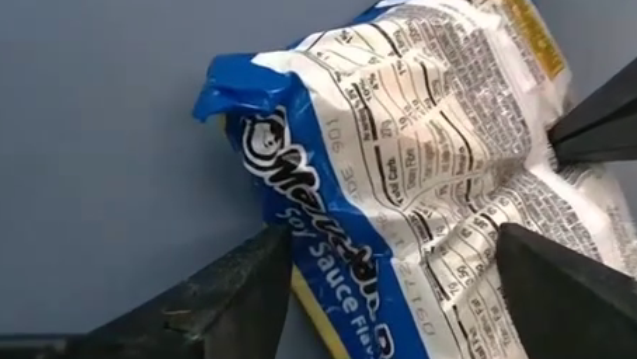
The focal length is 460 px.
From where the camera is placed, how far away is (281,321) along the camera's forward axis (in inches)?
3.78

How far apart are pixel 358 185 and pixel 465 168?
0.028 m

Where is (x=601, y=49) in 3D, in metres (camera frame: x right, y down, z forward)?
(0.120, -0.055, 0.180)

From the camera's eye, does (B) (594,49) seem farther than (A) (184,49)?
Yes

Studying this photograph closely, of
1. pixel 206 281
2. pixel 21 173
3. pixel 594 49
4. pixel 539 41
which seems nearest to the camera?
pixel 206 281

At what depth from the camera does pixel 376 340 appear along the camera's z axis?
0.099 meters

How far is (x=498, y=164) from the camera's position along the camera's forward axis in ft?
0.364

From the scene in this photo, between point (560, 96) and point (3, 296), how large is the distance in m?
0.146

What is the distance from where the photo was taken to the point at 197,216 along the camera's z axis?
110mm

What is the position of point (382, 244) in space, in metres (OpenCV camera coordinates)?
(0.014, 0.014, 0.096)

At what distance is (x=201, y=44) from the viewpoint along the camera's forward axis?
0.115 meters

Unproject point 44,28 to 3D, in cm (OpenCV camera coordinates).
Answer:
(-6.0, -3.3, 10.3)

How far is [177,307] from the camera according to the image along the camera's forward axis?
0.068 m

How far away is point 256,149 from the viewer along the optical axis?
0.091 m

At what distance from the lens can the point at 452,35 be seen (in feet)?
0.351

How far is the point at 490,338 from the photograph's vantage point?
0.332 ft

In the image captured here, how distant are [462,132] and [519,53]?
0.034m

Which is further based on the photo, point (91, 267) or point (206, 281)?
point (91, 267)

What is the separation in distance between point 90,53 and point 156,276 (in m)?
0.053

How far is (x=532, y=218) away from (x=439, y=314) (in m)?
0.038

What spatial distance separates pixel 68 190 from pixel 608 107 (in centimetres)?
13.5

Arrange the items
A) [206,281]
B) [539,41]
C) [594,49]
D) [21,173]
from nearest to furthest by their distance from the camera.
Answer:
[206,281] < [21,173] < [539,41] < [594,49]
